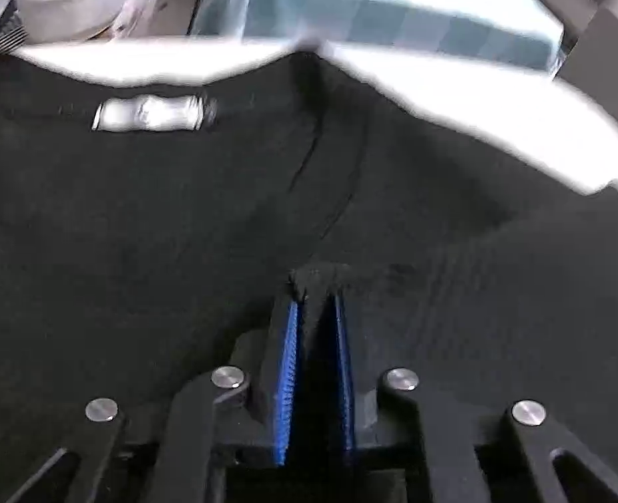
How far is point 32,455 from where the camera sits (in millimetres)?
93

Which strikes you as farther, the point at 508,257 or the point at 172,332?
the point at 508,257

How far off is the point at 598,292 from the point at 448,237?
0.080m

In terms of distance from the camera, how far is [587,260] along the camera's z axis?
0.531 feet

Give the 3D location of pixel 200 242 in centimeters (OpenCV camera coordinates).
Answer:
(-4.0, -0.3, 14.8)

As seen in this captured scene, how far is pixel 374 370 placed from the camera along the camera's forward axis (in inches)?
3.35

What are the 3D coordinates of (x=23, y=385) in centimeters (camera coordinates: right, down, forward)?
(-9.3, 4.8, 10.6)

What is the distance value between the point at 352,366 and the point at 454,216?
0.354 ft

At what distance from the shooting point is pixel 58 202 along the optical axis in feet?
0.468

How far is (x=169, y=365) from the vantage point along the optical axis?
12.2cm

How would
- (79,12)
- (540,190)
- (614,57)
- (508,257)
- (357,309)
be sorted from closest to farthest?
(357,309) < (508,257) < (540,190) < (614,57) < (79,12)

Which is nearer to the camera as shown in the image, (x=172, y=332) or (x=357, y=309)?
(x=357, y=309)

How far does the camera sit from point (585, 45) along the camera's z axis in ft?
1.380

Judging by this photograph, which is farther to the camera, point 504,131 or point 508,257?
point 504,131

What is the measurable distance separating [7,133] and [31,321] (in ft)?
0.321

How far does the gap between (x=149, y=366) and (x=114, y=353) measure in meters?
0.013

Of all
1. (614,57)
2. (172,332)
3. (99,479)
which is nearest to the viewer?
(99,479)

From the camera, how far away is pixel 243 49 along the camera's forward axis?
0.689 ft

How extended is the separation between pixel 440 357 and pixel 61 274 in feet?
0.449

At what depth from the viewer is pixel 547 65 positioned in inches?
21.49

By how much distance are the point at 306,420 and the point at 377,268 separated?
0.063 metres

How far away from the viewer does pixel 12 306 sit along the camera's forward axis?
11.8 centimetres

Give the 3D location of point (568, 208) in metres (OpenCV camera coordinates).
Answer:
(0.132, -0.018, 0.177)
